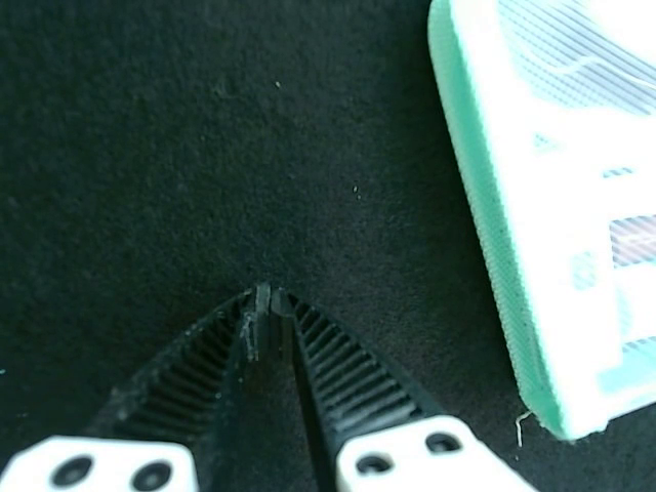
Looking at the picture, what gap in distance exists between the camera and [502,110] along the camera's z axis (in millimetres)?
130

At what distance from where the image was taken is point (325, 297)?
0.505ft

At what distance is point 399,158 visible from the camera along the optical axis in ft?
0.491

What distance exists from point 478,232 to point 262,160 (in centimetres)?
7.4

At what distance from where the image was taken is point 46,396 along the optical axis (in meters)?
0.152

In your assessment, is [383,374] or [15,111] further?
[15,111]

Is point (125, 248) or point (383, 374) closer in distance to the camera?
point (383, 374)

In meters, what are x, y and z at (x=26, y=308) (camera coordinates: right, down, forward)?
(-0.092, 0.021, 0.148)

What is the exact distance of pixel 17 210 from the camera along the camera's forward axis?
14.4 centimetres

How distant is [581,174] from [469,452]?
4.79 inches

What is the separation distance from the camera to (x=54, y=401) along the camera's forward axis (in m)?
0.152

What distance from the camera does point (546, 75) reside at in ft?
0.512

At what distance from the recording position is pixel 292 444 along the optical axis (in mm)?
160

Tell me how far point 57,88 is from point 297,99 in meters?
0.072

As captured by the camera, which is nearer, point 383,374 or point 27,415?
point 383,374

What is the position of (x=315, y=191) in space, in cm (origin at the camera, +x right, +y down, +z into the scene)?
(-0.1, -1.6, 14.8)

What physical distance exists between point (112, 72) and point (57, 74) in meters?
0.016

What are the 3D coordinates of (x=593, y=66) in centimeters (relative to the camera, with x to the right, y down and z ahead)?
(9.3, -5.8, 15.6)

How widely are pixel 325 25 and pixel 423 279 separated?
0.087 m

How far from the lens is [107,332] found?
0.150 meters

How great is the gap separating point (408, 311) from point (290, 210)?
53mm
